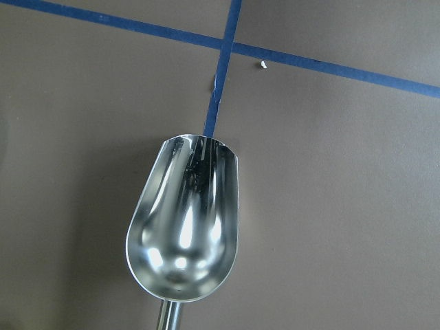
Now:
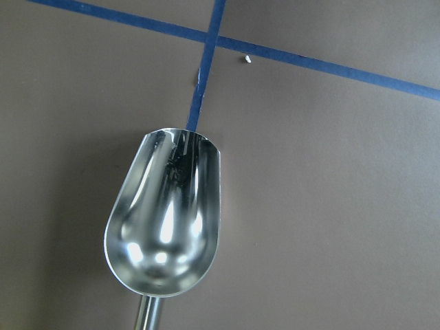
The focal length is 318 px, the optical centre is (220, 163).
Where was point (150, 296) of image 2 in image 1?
[171, 301]
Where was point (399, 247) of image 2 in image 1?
[419, 251]
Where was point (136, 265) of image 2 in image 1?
[156, 270]
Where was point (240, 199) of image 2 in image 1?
[257, 203]
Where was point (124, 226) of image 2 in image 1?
[145, 232]
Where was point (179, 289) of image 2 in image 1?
[199, 294]
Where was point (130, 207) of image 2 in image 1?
[150, 212]
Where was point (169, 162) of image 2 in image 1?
[188, 168]
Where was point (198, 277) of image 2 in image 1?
[218, 282]
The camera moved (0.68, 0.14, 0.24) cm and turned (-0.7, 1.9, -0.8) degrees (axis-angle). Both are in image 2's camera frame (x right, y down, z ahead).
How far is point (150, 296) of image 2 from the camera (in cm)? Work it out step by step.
In image 1: (171, 301)
Lens distortion: small
Corrected for the turn = (171, 301) rotated by (0.7, -1.9, 0.8) degrees = (159, 296)
Disparity in x = 159 − 150 = 9 px, too small to triangulate
Depth by eye ≈ 27.9 cm
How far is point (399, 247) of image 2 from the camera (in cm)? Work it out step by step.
In image 1: (419, 251)
Lens distortion: small
Corrected for the turn = (419, 251) rotated by (0.7, -1.9, 0.8) degrees = (403, 248)
Disparity in x = 403 − 399 = 4 px, too small to triangulate
Depth by eye ≈ 32.9 cm
